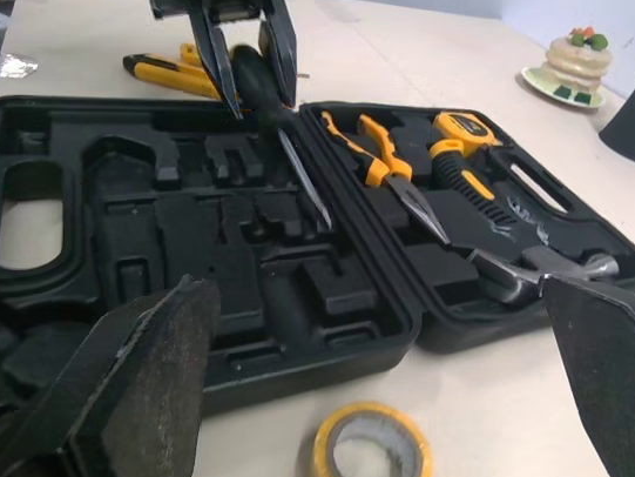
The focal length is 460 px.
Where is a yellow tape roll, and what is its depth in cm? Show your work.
Pixel: (373, 422)
Endpoints: (312, 462), (431, 462)
Apparent size = 431 - 312 = 119 px
Real size: about 4.6 cm
Distance = focal length * real size / apparent size = 460 * 4.6 / 119 = 17.8 cm
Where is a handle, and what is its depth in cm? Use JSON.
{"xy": [371, 169], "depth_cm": 30.8}
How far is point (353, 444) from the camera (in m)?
0.189
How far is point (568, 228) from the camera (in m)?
0.324
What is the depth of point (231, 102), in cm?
30.8
